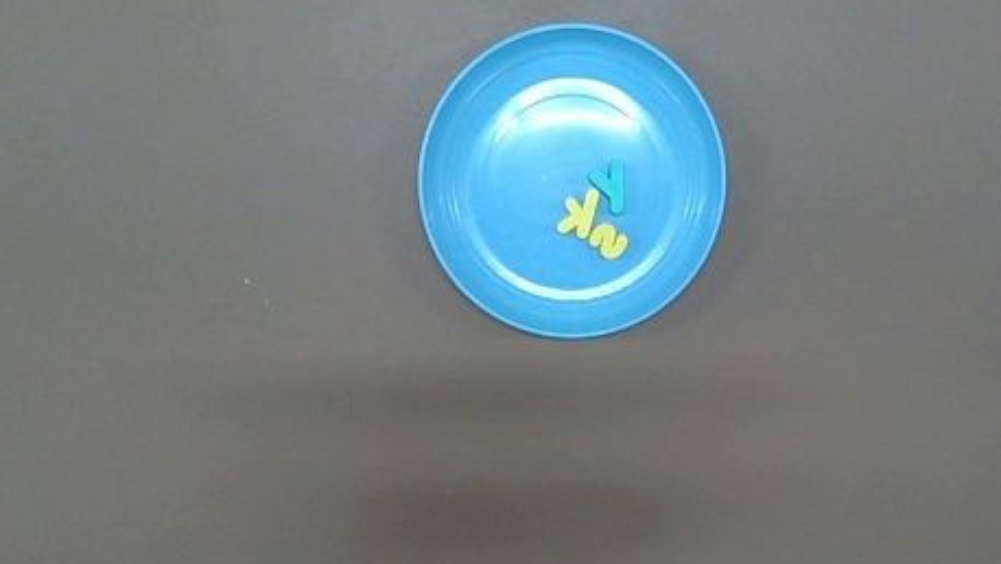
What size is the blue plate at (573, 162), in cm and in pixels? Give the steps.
Actual size ≈ 19.8 cm
Edge pixels: (572, 25), (572, 337)
Size in pixels = 337 - 25 = 312 px
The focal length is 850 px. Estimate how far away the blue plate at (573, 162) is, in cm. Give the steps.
Distance from the camera = focal length × actual size / size in pixels = 850 × 19.8 / 312 = 53.9 cm
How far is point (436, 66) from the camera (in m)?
0.55
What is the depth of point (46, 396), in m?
0.59
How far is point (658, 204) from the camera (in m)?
0.56
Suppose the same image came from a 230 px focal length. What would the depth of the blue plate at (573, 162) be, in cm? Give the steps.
Distance from the camera = focal length × actual size / size in pixels = 230 × 19.8 / 312 = 14.6 cm
